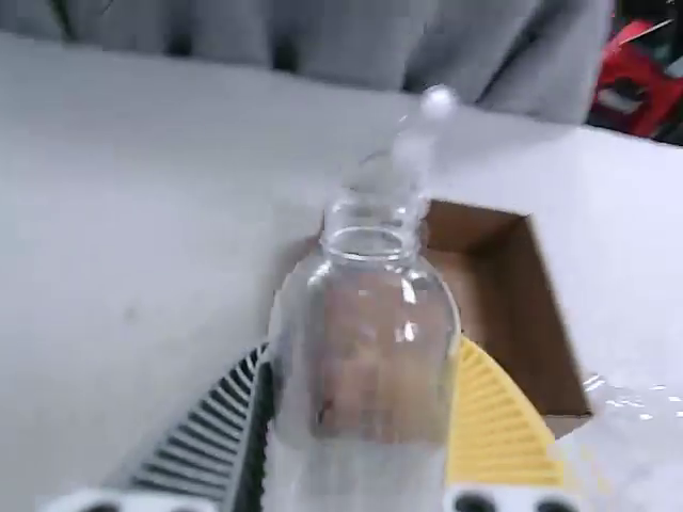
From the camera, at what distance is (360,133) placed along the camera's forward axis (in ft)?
1.503

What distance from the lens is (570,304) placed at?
38.1 cm

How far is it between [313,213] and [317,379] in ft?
0.955

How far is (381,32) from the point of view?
17.71 inches

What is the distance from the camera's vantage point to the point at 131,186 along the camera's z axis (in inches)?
14.45

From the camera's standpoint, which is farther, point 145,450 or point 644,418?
point 644,418

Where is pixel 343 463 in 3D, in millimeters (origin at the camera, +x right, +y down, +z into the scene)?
(0, 44, 104)

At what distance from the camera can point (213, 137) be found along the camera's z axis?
416 millimetres

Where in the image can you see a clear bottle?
[363, 309]

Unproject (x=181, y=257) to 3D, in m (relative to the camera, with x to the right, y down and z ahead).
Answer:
(-0.113, 0.000, 0.336)

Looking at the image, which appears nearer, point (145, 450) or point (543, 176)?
point (145, 450)

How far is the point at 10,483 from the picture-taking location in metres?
0.233

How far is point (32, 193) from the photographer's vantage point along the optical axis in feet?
1.131

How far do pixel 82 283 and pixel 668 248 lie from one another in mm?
487

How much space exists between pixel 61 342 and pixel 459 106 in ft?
1.402

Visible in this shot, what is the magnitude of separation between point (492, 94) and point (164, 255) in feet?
1.245

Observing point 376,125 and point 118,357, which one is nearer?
point 118,357

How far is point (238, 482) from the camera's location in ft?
0.262
